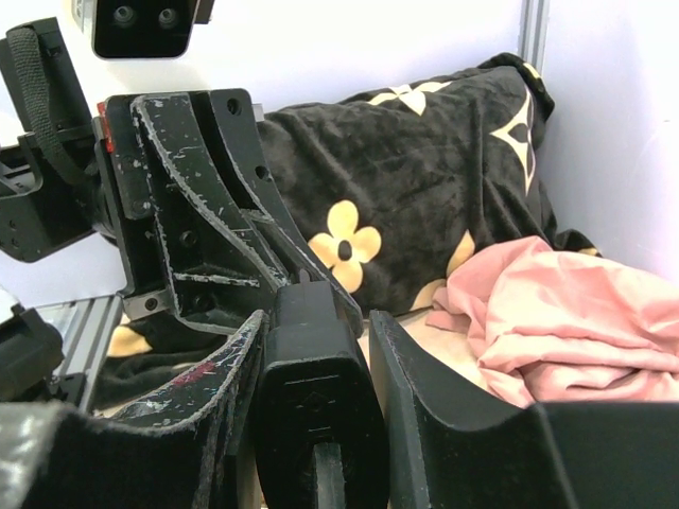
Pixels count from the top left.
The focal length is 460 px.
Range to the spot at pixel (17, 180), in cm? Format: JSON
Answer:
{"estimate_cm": 26.1}
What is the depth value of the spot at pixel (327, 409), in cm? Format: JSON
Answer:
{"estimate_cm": 9.2}
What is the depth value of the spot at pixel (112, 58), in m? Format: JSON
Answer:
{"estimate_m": 0.191}
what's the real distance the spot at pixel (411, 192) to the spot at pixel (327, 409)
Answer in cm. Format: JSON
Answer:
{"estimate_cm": 52.3}
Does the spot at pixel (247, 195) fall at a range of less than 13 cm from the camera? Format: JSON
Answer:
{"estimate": false}
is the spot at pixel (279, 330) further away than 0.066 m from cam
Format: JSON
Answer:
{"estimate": true}
